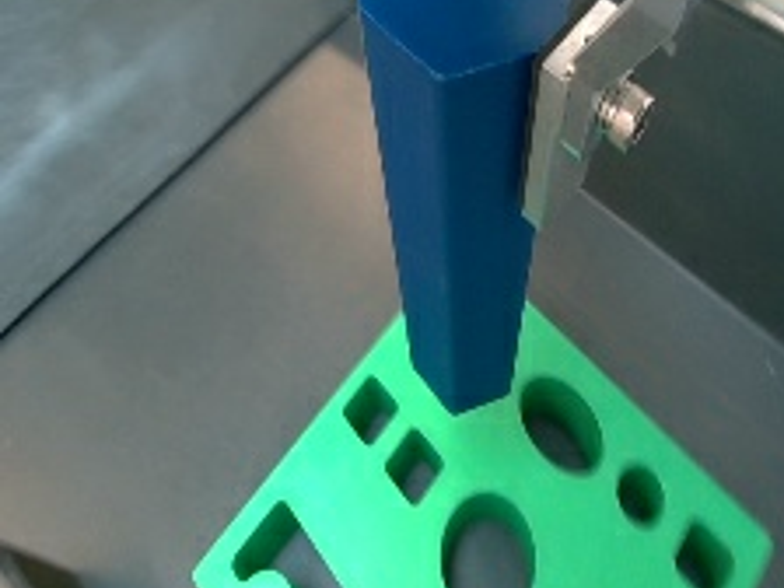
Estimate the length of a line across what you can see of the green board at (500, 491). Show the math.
Actual size ≈ 27.2 cm
Opposite edges: (257, 491), (722, 491)
Apparent size = 722 − 257 = 465 px
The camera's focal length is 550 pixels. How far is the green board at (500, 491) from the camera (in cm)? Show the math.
Distance = focal length × actual size / apparent size = 550 × 27.2 / 465 = 32.2 cm
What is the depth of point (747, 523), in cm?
30.0
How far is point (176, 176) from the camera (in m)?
0.512
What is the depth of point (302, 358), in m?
0.421
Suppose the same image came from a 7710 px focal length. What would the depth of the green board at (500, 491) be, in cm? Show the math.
Distance = focal length × actual size / apparent size = 7710 × 27.2 / 465 = 451.0 cm
